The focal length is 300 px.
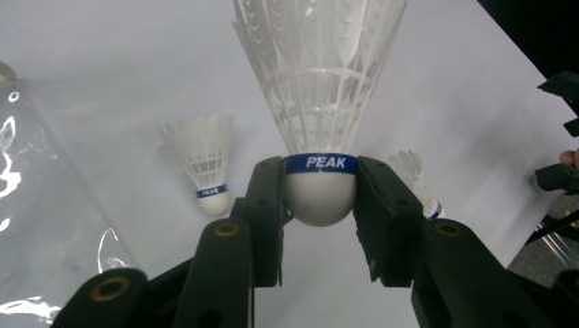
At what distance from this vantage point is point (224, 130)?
234mm

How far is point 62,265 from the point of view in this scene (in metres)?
0.22

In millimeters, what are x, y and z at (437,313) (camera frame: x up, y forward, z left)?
(-33, 66, -33)

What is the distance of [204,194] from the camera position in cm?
23.7

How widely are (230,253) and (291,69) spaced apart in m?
0.05

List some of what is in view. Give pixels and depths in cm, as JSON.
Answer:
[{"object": "shuttlecock", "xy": [320, 103], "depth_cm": 8.4}]

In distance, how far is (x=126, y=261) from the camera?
0.23 m

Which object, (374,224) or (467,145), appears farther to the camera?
(467,145)

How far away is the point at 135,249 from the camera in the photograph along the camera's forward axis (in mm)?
234

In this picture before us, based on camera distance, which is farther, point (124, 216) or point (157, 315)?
point (124, 216)

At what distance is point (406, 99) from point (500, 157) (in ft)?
0.47

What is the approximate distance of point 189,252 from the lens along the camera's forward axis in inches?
9.62

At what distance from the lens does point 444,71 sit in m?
0.39

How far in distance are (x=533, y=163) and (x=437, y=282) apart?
0.43 metres

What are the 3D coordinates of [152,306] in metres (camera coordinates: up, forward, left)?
(-0.029, 0.060, 0.028)

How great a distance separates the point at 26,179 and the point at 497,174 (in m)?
0.48

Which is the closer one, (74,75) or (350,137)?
(350,137)

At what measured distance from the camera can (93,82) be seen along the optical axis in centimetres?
26.2
